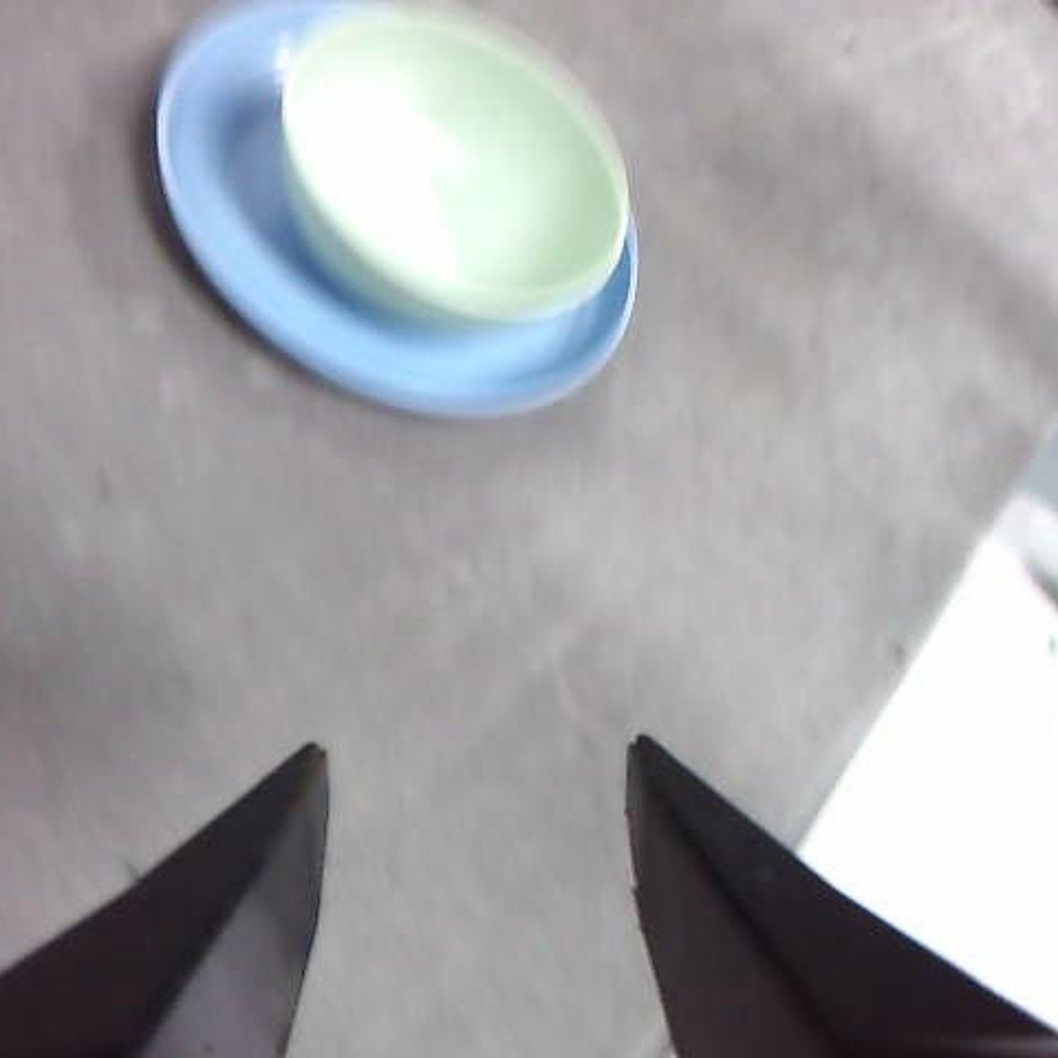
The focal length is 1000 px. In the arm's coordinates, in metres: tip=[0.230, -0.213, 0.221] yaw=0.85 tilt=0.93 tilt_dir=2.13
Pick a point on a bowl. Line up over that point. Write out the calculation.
Bowl: at (455, 166)
Spot straight below the gripper: (239, 964)
Error right in the image ~ 0.054 m
Error up in the image ~ 0.324 m
Image right, in the arm's axes = (cos(yaw), sin(yaw)) = (cos(0.85), sin(0.85)) = (0.660, 0.751)
Image up, in the arm's axes = (-sin(yaw), cos(yaw)) = (-0.751, 0.660)
Move = error right * image right + error up * image up = 0.054 * (0.660, 0.751) + 0.324 * (-0.751, 0.660) = (-0.208, 0.254) m
Goal = tip + move = (0.230, -0.213) + (-0.208, 0.254) = (0.022, 0.041) m
Distance to move = sqrt((-0.208)**2 + 0.254**2) = 0.328 m
Lined up already (within 0.02 m)? 0.328 >= 0.02, so no
